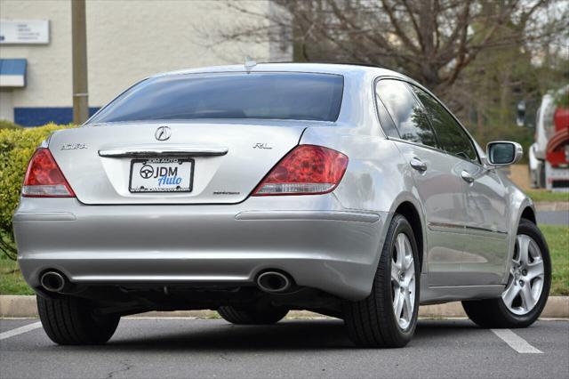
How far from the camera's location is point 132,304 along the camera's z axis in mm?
7207

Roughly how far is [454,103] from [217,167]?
86.9ft

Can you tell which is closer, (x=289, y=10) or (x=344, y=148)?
(x=344, y=148)

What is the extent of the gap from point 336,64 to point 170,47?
31.2 m

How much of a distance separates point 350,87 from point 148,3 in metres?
31.8

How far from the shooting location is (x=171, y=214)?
6477 millimetres

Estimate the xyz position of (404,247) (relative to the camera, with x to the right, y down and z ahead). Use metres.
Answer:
(0.65, 0.32, 7.23)

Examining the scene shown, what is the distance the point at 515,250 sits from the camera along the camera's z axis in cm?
905

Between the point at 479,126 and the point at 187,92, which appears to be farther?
the point at 479,126

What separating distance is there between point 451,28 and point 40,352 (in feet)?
74.2

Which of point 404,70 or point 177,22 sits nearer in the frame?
point 404,70

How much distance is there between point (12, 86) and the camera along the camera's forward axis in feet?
128

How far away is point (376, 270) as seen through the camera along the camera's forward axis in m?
6.84

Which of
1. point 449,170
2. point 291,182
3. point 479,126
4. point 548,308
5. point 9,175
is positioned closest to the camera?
point 291,182

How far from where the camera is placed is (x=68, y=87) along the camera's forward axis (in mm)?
38875

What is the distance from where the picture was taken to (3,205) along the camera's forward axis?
37.4 feet

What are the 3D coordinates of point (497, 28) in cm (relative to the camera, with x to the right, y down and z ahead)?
(445, -335, 2788)

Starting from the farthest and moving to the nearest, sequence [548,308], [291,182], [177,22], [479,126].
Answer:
[479,126], [177,22], [548,308], [291,182]

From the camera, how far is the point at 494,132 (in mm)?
47844

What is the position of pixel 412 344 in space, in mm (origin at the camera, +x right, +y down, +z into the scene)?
(716, 870, 7484)

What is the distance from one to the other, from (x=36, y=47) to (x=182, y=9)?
14.8ft

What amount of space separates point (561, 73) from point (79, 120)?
85.5 feet

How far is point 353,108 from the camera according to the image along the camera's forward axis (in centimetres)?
710
